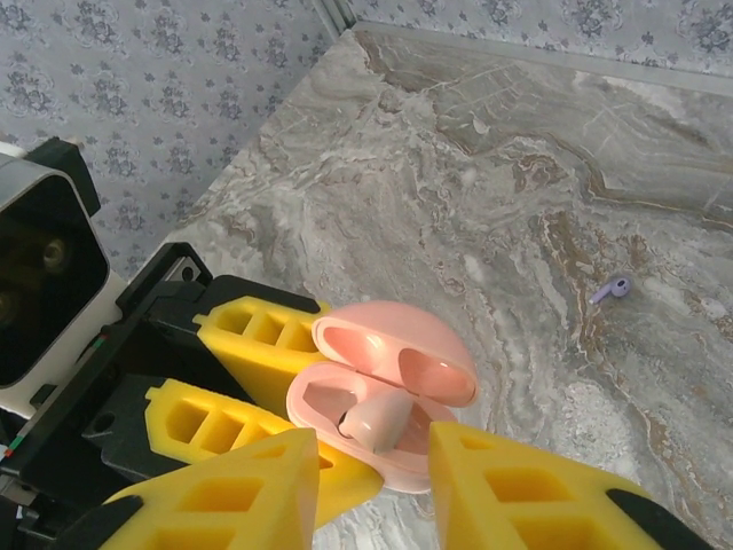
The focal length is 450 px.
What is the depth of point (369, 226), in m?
0.508
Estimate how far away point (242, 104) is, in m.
0.718
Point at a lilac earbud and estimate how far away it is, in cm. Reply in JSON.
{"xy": [616, 287], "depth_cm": 35.4}
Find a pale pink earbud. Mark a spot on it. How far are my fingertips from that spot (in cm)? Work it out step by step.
Where the fingertips would meet: pixel (373, 444), depth ≈ 9.3 cm
Pale pink earbud: pixel (375, 421), depth ≈ 11.0 cm
Ahead = object depth − fingertip depth = 11.0 − 9.3 = 1.7 cm
Right of the fingertips ≈ 0.1 cm
Down from the fingertips ≈ 0.1 cm
Distance = √(ahead² + right² + down²) = √(1.7² + 0.1² + 0.1²) = 1.7 cm
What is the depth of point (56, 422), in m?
0.119
